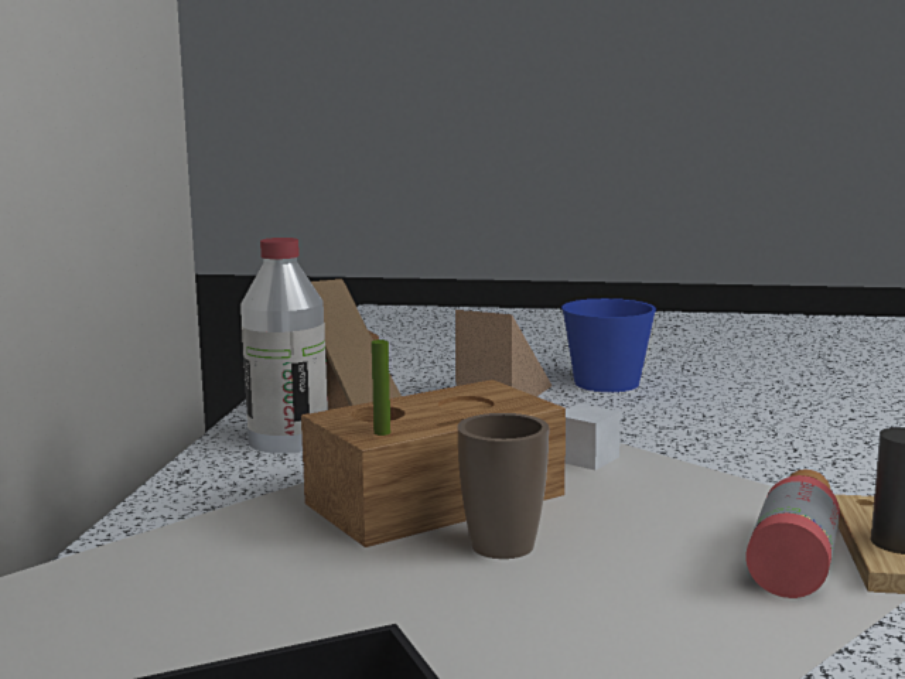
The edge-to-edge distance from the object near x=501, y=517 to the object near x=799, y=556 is 5 inches.
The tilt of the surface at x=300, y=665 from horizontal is 90 degrees.
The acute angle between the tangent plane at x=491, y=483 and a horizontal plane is 86 degrees.
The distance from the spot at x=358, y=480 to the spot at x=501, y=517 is 4 inches.
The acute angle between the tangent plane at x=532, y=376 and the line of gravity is 0 degrees.
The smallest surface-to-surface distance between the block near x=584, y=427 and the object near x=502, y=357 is 4 inches.
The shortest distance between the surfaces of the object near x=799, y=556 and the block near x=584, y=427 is 6 inches.
